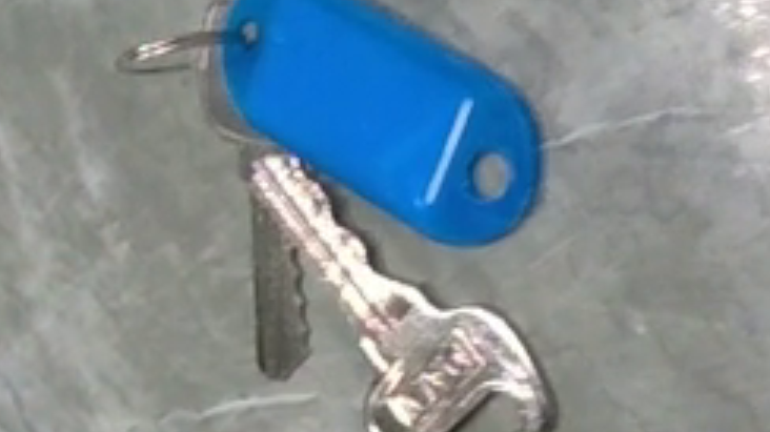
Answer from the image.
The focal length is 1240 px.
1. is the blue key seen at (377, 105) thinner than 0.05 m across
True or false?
True
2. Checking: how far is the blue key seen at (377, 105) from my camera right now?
About 151 mm
